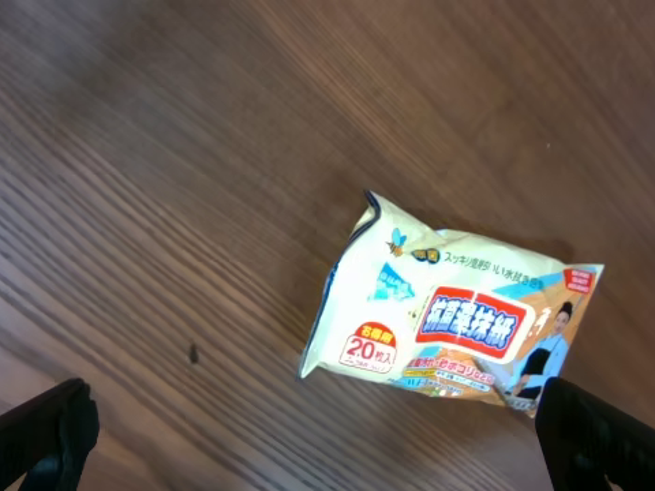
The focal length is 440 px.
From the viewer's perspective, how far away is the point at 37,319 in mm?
256

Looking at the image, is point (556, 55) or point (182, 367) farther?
point (556, 55)

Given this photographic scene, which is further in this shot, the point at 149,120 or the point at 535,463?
the point at 535,463

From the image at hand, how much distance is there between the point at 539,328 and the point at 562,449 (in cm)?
26.6

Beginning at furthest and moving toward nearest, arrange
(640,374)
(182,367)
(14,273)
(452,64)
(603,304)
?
(640,374)
(603,304)
(452,64)
(182,367)
(14,273)

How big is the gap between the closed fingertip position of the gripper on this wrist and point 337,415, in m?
0.246

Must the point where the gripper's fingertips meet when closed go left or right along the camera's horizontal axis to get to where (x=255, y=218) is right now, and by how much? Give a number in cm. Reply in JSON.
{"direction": "left", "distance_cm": 4.3}

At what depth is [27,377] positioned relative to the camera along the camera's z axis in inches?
10.21

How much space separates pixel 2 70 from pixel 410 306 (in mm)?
274

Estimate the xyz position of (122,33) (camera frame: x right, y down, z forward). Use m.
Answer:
(-0.118, -0.122, 0.249)

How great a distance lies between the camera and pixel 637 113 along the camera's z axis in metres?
0.368

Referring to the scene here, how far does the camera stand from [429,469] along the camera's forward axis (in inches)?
13.98

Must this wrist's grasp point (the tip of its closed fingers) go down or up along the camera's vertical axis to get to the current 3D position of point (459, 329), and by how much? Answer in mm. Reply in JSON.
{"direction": "down", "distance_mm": 24}

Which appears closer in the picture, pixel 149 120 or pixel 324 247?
pixel 149 120

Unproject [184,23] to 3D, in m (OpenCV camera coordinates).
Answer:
(-0.084, -0.131, 0.258)

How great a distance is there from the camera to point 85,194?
0.255m

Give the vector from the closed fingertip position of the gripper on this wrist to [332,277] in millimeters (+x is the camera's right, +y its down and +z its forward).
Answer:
(6, -14, 184)

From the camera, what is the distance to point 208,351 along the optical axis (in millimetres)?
289

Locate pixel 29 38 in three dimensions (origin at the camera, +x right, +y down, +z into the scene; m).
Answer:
(-0.163, -0.113, 0.236)

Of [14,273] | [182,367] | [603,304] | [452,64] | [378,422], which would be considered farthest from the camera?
[603,304]

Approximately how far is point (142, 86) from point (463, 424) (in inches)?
13.35

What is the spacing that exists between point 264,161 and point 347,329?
12.0 centimetres

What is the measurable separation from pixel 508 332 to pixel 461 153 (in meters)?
0.133

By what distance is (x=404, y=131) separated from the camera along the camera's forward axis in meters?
0.309

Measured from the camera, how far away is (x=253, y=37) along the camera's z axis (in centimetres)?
27.1

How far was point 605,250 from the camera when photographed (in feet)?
1.240

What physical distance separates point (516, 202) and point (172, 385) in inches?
11.14
